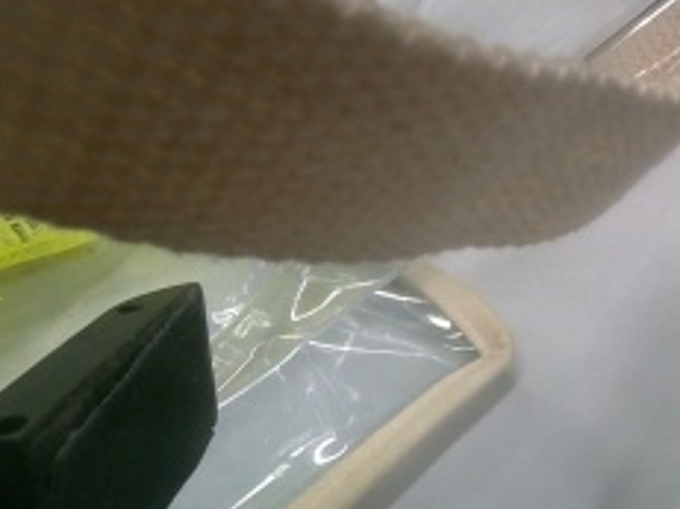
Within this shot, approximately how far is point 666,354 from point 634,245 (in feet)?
0.16

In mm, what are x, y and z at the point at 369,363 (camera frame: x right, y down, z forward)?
(8, 29, 172)

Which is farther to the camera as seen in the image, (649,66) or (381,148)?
(649,66)

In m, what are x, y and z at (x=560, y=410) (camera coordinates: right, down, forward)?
(0.060, 0.043, 0.166)

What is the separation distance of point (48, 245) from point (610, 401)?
16.4 centimetres

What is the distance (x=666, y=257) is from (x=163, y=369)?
18.8 cm

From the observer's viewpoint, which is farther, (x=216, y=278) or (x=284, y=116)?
(x=216, y=278)

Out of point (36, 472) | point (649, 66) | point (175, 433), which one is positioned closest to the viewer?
point (36, 472)

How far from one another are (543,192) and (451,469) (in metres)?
0.12

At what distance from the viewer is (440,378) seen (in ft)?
0.55

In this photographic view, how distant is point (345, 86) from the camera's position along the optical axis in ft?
0.12

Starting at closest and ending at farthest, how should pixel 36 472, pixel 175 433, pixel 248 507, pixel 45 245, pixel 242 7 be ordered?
pixel 242 7 → pixel 36 472 → pixel 175 433 → pixel 248 507 → pixel 45 245

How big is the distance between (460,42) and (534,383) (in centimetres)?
15.3

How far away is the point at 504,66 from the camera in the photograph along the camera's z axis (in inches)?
1.44

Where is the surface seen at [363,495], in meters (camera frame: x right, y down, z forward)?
(0.006, 0.055, 0.144)

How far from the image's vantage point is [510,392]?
170 mm

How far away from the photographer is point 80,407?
66 millimetres

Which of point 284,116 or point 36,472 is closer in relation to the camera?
point 284,116

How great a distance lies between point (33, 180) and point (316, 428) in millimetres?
125

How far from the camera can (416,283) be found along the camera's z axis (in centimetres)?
18.6

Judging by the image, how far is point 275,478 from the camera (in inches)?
5.90

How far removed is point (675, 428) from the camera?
162 millimetres

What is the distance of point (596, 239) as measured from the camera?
21.6cm
